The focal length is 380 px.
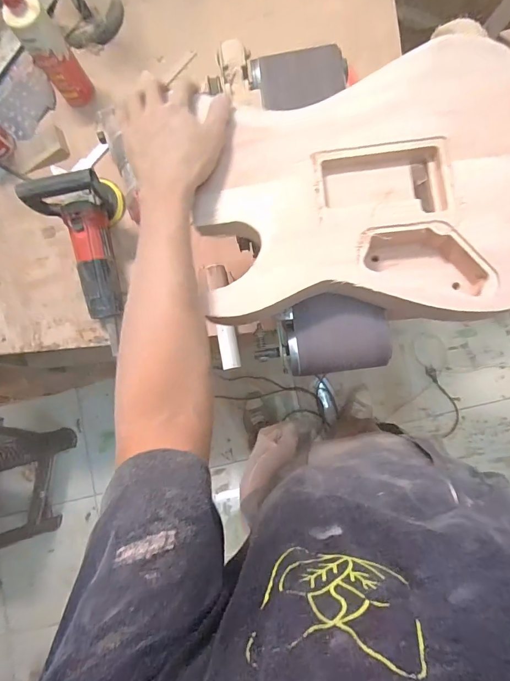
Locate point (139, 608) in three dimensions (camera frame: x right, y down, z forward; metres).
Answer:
(-0.060, 0.139, 0.199)

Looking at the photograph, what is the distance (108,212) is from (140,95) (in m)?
0.32

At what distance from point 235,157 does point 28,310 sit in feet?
1.82

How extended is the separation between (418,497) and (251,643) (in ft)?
0.81

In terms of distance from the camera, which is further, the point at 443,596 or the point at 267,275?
the point at 267,275

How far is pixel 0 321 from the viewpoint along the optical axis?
0.76 metres

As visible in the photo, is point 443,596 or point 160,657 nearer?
point 160,657

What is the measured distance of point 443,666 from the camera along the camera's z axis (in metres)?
0.17

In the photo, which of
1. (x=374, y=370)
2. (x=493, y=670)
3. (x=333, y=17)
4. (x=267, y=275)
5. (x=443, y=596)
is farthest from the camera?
(x=374, y=370)

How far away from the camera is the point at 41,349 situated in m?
0.75

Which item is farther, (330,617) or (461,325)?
(461,325)

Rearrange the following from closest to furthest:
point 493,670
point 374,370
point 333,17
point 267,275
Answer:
point 493,670
point 267,275
point 333,17
point 374,370

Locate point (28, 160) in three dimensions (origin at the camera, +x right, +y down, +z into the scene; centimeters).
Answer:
(-46.2, -36.8, 79.5)

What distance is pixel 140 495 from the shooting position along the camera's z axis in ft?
0.82

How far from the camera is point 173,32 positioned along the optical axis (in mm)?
805

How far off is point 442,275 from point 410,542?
10.66 inches

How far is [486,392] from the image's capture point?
1320 mm

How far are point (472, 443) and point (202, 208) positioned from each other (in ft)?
4.25

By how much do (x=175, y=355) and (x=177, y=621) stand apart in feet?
0.61

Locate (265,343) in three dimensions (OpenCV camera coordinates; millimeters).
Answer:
(13, 4, 466)

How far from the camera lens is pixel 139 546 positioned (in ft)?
0.74

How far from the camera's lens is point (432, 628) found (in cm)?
19.5

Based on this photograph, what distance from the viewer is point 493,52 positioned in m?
0.40
